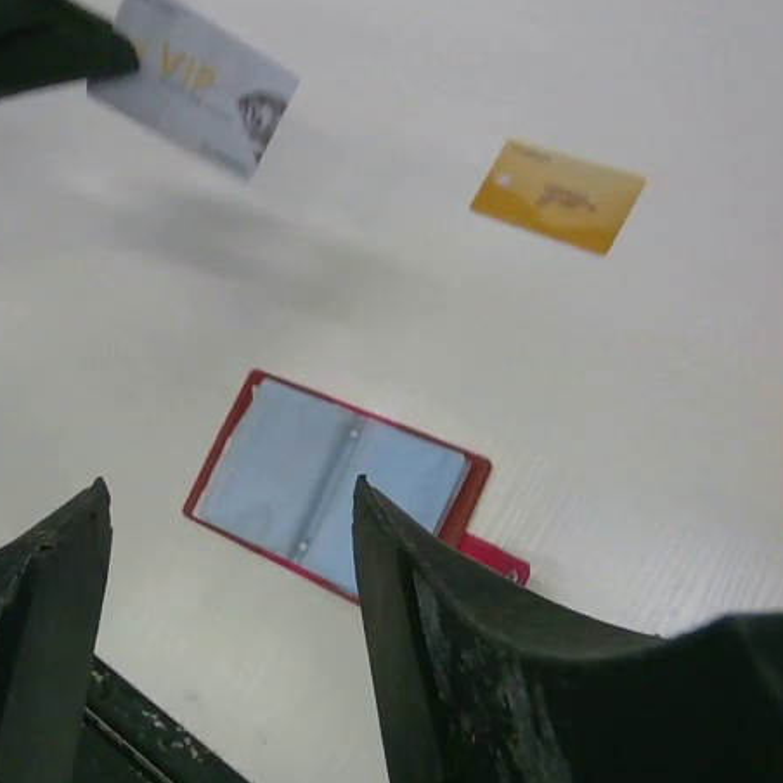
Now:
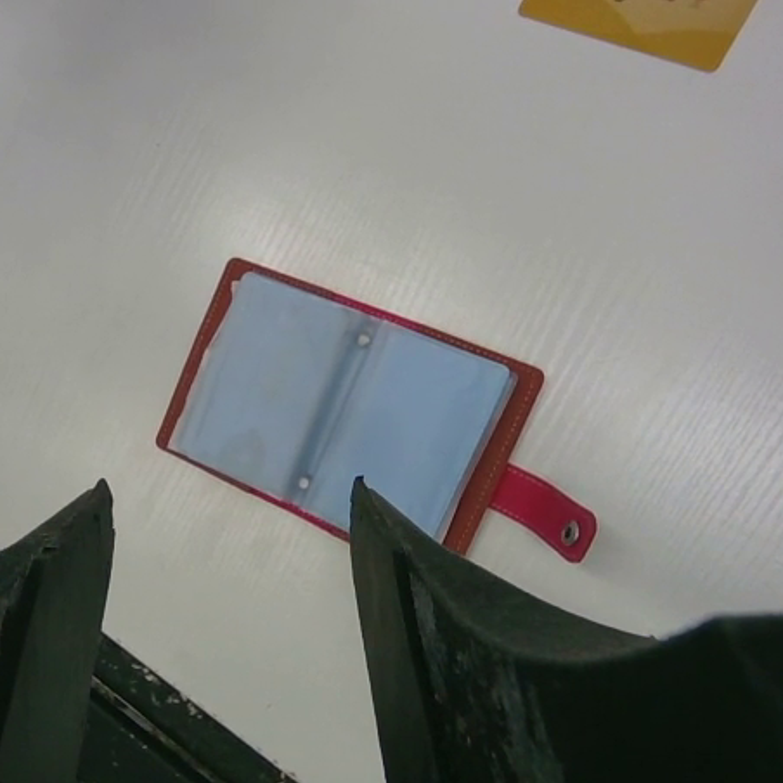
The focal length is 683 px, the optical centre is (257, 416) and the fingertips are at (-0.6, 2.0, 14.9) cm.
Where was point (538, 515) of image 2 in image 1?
[492, 561]
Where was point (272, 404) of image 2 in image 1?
[280, 481]
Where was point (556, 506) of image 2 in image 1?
[502, 560]
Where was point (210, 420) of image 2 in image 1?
[229, 493]
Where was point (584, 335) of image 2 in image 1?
[519, 439]
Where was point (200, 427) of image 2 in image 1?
[220, 498]
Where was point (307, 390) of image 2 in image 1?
[308, 471]
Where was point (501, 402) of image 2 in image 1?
[459, 482]
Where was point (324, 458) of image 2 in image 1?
[321, 525]
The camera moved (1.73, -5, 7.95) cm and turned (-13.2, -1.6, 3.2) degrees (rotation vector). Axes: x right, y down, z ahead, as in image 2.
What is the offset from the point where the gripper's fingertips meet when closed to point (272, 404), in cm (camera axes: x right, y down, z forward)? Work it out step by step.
Match in image 1: (280, 481)
Lens distortion: small
With the camera's turn undone = (280, 481) rotated by (13.2, 1.6, -3.2) degrees = (299, 321)
Parallax in y = 321 - 404 = -83 px
Pixels from centre = 321 - 416 = -95 px
Depth = (focal length * move down - pixels from centre * move ahead) / parallax = (683 * (-5) - (-95) * 7.95) / (-83) = (-3415 - (-755.25)) / (-83) = -2659.75 / (-83) = 32.0 cm
Right of the camera = (x - centre x) * depth / focal length = (272 - 257) * 32.0 / 683 = 0.7 cm
Down from the camera = (y - centre y) * depth / focal length = (404 - 416) * 32.0 / 683 = -0.6 cm
Offset = (right, down, depth) - fingertips = (0.7, -0.6, 32.0) - (-0.6, 2.0, 14.9) = (1.3, -2.6, 17.1) cm
Between the fingers? no
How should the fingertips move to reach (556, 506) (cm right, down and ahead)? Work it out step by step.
Match in image 1: (502, 560)
Lens distortion: small
With the camera's turn undone = (502, 560) rotated by (13.2, 1.6, -3.2) degrees = (522, 387)
Parallax in y = 387 - 506 = -119 px
Pixels from centre = 387 - 416 = -29 px
Depth = (focal length * move down - pixels from centre * move ahead) / parallax = (683 * (-5) - (-29) * 7.95) / (-119) = (-3415 - (-230.55)) / (-119) = -3184.45 / (-119) = 26.8 cm
Right of the camera = (x - centre x) * depth / focal length = (556 - 257) * 26.8 / 683 = 11.7 cm
Down from the camera = (y - centre y) * depth / focal length = (506 - 416) * 26.8 / 683 = 3.5 cm
Offset = (right, down, depth) - fingertips = (11.7, 3.5, 26.8) - (-0.6, 2.0, 14.9) = (12.3, 1.5, 11.9) cm
Between the fingers? no
